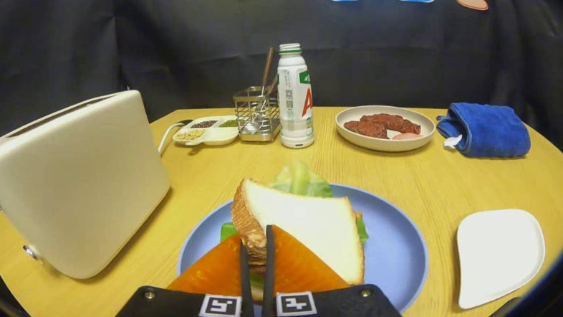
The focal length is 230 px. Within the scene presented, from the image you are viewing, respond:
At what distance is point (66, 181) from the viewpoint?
5.33 inches

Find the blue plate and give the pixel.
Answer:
(400, 247)

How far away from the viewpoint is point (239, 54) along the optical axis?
0.691 meters

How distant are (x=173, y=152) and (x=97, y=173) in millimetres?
287

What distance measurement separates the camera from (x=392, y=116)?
0.483m

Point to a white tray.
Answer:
[499, 257]

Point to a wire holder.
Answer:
(256, 114)

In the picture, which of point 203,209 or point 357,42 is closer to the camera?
point 203,209

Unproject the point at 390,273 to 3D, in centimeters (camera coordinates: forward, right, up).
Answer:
(16.6, 9.8, -11.6)

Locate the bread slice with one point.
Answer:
(310, 224)

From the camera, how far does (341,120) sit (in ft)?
1.627

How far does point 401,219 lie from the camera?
0.201m

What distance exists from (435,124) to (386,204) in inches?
15.20

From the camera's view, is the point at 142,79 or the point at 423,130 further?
the point at 142,79

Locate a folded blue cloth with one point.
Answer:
[483, 129]

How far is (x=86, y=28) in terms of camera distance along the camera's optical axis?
540 millimetres

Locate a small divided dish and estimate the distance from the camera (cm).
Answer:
(206,129), 50.4 cm

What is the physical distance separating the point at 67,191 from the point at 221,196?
0.204 metres

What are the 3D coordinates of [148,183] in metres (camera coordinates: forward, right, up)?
(0.254, -0.161, -0.039)

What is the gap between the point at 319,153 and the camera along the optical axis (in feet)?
1.366

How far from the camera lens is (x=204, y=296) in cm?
6.8

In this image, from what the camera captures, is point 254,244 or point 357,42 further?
point 357,42

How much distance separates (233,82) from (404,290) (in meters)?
0.782
